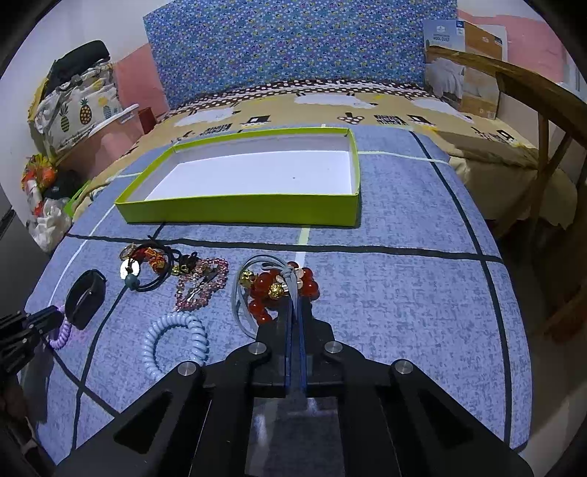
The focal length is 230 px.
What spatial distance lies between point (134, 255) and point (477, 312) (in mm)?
289

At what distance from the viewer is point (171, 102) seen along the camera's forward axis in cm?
113.7

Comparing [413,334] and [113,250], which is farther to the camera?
[113,250]

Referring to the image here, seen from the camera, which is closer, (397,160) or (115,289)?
(115,289)

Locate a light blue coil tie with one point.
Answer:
[175,341]

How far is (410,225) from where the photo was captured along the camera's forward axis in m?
0.175

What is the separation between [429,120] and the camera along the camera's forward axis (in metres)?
0.575

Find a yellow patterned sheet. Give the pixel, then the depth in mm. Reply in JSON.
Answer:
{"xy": [330, 113], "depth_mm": 624}

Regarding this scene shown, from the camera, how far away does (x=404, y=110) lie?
65.2 centimetres

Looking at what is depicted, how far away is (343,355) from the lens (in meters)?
0.072

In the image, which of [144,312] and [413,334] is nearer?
[413,334]

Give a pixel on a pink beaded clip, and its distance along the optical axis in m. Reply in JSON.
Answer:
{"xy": [199, 284], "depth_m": 0.155}

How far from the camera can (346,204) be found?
0.166 meters

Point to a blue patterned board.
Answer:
(294,48)

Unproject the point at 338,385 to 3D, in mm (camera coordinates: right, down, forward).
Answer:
(15, 45, 62)

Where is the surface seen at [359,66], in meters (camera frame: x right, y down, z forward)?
(0.391, -1.039, 0.951)

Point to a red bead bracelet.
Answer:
[268, 290]

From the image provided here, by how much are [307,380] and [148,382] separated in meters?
0.119

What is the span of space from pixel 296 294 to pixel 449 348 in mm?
103

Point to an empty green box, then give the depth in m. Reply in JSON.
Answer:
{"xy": [242, 209], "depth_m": 0.186}

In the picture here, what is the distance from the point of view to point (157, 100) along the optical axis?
3.589 ft

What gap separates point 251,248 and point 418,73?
4.916 feet

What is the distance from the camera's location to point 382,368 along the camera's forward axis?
2.58 inches
